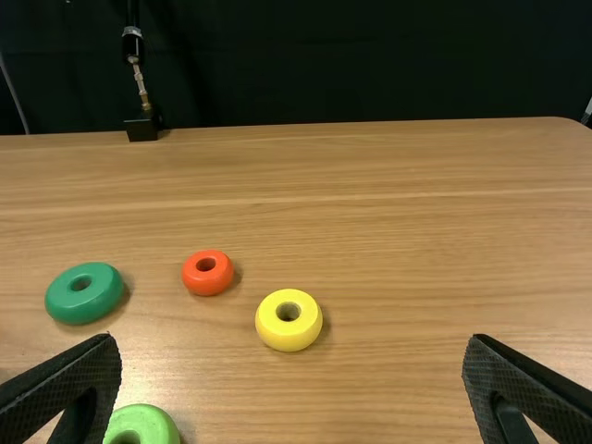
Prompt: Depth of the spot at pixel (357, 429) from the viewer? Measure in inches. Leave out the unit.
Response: 8.3

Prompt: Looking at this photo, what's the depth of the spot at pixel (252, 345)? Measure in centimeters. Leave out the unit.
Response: 26.2

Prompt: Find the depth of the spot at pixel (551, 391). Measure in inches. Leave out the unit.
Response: 2.5

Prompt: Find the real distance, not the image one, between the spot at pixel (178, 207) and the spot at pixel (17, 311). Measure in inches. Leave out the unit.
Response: 7.0

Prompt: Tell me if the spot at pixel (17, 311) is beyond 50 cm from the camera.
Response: Nope.

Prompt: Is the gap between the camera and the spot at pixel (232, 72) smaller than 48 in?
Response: Yep.

